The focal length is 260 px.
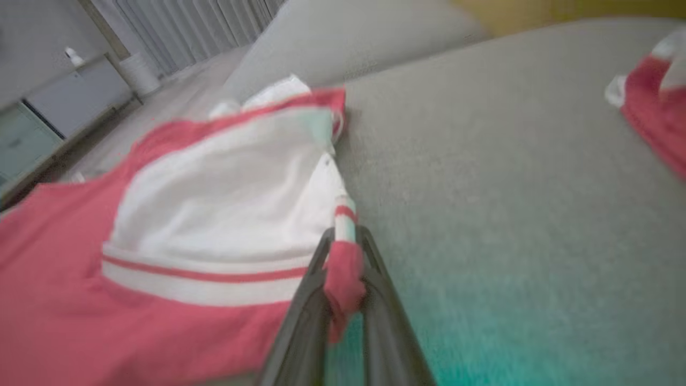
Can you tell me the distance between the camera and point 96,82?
2.058 m

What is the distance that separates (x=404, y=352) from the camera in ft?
0.183

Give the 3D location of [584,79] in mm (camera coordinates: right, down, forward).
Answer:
(162, -91, 170)

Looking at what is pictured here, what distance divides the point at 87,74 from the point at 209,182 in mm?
2900

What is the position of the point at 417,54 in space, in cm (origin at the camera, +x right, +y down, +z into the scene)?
(11.8, -25.6, 42.0)

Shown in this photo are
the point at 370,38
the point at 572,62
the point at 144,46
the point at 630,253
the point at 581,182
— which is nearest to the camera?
the point at 630,253

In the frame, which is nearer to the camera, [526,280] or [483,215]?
[526,280]

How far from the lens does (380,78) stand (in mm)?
271

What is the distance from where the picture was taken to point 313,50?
0.492m

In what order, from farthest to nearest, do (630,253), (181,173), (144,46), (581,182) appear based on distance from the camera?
(144,46) > (181,173) > (581,182) > (630,253)

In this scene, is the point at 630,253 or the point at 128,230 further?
the point at 128,230

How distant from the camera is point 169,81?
2.919 metres

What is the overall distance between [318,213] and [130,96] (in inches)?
124.88

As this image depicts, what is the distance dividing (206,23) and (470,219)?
3900 millimetres

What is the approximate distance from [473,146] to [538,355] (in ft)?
0.361

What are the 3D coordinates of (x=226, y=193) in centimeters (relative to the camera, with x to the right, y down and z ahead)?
(-6.3, -1.1, 14.1)

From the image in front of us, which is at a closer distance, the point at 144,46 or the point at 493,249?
the point at 493,249

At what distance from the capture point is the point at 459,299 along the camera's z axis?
0.099m

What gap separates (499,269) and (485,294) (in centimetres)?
1.2

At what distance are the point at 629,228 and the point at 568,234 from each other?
23 millimetres

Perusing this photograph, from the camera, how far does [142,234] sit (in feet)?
0.442

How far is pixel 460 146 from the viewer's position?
15.3cm

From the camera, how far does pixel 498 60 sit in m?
0.225
